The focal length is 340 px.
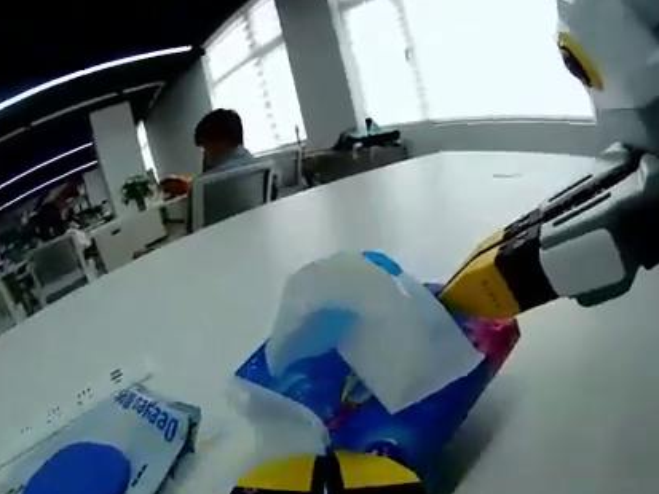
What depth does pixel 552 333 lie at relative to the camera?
0.211m

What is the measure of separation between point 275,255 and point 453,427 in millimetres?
437

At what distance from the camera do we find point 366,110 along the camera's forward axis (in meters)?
2.666

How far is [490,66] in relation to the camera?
5.433ft

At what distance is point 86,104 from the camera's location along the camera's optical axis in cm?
411.9

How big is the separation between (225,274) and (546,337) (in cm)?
42.4

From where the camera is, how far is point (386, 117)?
251.0 cm

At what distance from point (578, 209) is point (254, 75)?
13.789 ft

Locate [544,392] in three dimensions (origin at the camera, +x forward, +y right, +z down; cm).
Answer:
(16.2, 13.3, 8.5)

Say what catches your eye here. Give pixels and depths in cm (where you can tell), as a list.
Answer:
- white table (627, 450)
- blue tissue pack (380, 399): 11.7 cm
- white tissue (372, 325): 12.8 cm
- white power strip (45, 426)
- flat wipes pack (69, 493)

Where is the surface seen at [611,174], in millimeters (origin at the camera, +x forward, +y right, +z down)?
(109, 125, -38)

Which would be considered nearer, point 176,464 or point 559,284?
point 559,284

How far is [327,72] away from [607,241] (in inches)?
120.62

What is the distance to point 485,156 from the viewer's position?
4.114ft

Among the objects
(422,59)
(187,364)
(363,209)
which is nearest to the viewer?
(187,364)

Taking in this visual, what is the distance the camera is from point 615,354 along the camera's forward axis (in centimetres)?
16.7

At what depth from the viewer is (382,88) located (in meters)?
2.432

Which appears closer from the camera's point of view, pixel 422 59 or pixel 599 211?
pixel 599 211
